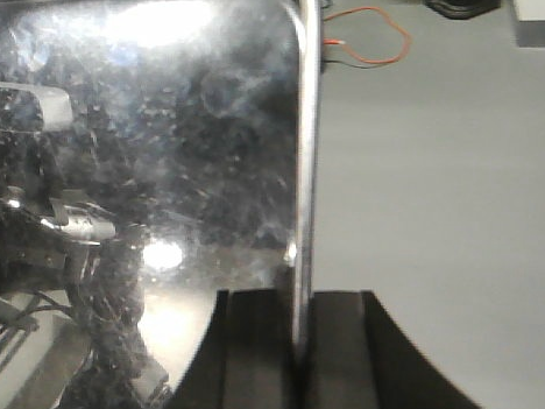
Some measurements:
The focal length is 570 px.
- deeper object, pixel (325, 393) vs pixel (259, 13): Pixel (259, 13)
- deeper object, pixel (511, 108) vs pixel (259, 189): Pixel (511, 108)
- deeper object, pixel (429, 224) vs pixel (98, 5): Pixel (429, 224)
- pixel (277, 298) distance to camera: 119 millimeters
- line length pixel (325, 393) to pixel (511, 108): 2087 millimeters
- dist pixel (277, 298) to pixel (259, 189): 45 millimeters
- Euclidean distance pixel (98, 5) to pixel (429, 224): 1507 millimeters
